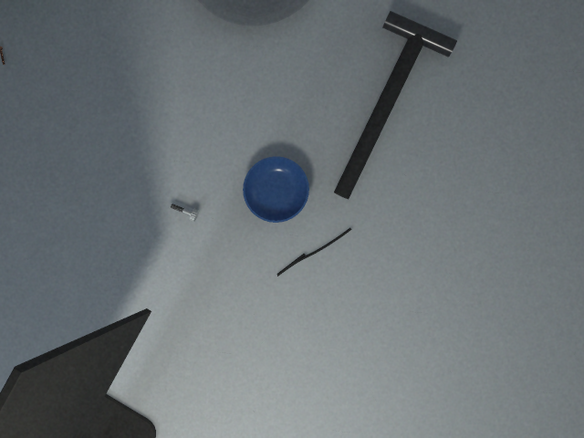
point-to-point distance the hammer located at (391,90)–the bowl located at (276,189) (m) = 0.23
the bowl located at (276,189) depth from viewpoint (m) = 0.90
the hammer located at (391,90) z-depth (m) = 0.88
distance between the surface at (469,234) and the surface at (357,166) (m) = 0.20
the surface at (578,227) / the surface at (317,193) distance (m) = 0.39
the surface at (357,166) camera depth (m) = 0.88
